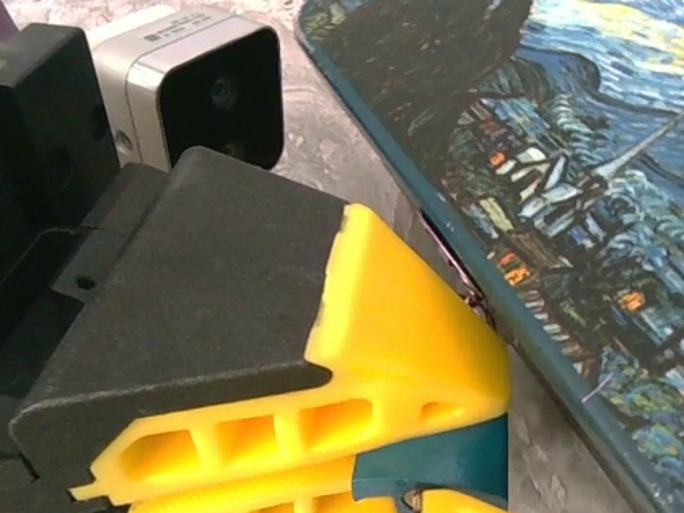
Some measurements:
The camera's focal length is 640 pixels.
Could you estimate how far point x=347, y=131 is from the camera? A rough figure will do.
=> 25 centimeters
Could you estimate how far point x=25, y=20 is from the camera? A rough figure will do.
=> 46 centimeters
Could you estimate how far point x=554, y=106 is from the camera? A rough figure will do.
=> 11 centimeters
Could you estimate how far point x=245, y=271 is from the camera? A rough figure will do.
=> 10 centimeters
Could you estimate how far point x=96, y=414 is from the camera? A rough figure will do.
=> 8 centimeters
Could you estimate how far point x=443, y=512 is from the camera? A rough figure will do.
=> 8 centimeters
